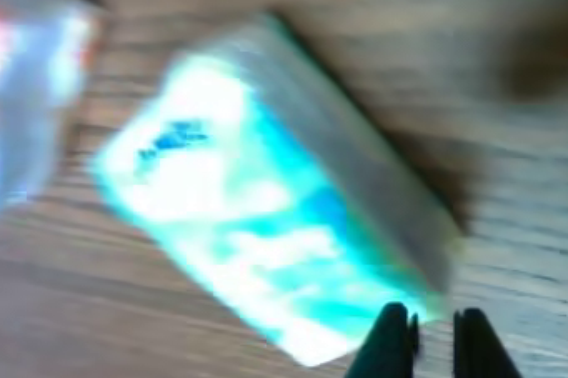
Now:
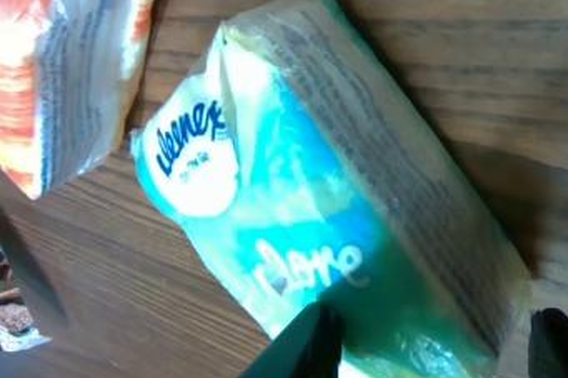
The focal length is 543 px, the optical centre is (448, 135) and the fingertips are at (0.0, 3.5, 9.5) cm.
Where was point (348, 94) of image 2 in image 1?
[304, 102]
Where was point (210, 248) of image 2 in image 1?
[186, 247]
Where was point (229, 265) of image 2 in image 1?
[205, 259]
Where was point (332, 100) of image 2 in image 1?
[293, 109]
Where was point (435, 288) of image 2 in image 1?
[391, 249]
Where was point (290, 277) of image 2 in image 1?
[267, 260]
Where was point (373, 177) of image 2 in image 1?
[335, 167]
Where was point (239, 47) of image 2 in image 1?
[213, 73]
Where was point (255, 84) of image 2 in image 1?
[229, 101]
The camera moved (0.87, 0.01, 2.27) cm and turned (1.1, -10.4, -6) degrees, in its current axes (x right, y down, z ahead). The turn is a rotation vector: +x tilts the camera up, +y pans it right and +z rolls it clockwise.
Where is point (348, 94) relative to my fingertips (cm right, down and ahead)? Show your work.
In image 1: (304, 102)
Lens distortion: small
Without the rotation = (304, 102) rotated by (-1.1, 10.4, 6) degrees = (409, 104)
Disparity in x = 409 − 348 = 61 px
Pixels from centre = 409 − 448 = -39 px
Depth = (focal length × move right − pixels from centre × move ahead) / disparity = (543 × 0.87 − (-39) × 2.27) / 61 = (472.41 − (-88.53)) / 61 = 560.94 / 61 = 9.2 cm
Right of the camera = (x − centre x) × depth / focal length = (348 − 448) × 9.2 / 543 = -1.7 cm
Down from the camera = (y − centre y) × depth / focal length = (94 − 135) × 9.2 / 543 = -0.7 cm
Offset = (right, down, depth) − fingertips = (-1.7, -0.7, 9.2) − (0.0, 3.5, 9.5) = (-1.7, -4.2, -0.3) cm
If I closed now, would that point be between the fingertips? no
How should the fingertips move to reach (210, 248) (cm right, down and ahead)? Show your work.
In image 1: (186, 247)
Lens distortion: small
Without the rotation = (186, 247) rotated by (-1.1, 10.4, 6) degrees = (288, 229)
Disparity in x = 288 − 210 = 78 px
Pixels from centre = 288 − 448 = -160 px
Depth = (focal length × move right − pixels from centre × move ahead) / disparity = (543 × 0.87 − (-160) × 2.27) / 78 = (472.41 − (-363.2)) / 78 = 835.61 / 78 = 10.7 cm
Right of the camera = (x − centre x) × depth / focal length = (210 − 448) × 10.7 / 543 = -4.7 cm
Down from the camera = (y − centre y) × depth / focal length = (248 − 135) × 10.7 / 543 = 2.2 cm
Offset = (right, down, depth) − fingertips = (-4.7, 2.2, 10.7) − (0.0, 3.5, 9.5) = (-4.7, -1.3, 1.2) cm
If I closed now, would that point be between the fingertips? no
